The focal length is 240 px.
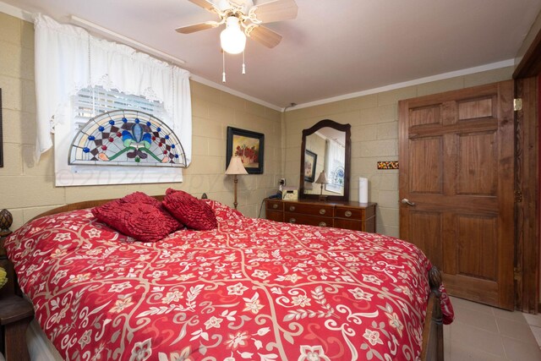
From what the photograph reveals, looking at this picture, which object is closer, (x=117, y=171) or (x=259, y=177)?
(x=117, y=171)

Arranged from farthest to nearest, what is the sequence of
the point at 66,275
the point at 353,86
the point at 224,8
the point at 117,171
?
the point at 353,86 > the point at 117,171 > the point at 224,8 > the point at 66,275

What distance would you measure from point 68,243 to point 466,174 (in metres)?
3.35

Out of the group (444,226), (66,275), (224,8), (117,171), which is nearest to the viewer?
(66,275)

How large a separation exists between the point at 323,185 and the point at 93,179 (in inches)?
106

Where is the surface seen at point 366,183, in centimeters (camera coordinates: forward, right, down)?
(310, 123, 3)

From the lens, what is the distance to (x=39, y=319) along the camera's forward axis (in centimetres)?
102

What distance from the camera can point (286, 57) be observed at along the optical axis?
234cm

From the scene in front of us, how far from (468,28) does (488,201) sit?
1.59 metres

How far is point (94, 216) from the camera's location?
162cm

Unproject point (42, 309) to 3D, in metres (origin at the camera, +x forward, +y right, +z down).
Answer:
(1.03, -0.97, 0.55)

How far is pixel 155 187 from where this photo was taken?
240 centimetres

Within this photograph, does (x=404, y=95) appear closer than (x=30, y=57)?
No

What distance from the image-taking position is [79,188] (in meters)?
1.92

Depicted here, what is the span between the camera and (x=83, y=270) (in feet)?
3.61

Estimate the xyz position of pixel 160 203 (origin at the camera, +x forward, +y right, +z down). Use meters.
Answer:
(2.01, -0.92, 0.19)

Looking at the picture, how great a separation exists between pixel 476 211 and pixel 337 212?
4.43 feet

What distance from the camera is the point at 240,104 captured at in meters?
3.33

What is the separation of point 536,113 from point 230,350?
123 inches

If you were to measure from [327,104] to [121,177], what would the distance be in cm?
282

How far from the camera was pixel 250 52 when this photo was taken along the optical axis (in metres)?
2.27

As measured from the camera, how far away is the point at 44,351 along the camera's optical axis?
44.1 inches

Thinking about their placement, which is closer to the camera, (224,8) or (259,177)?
(224,8)
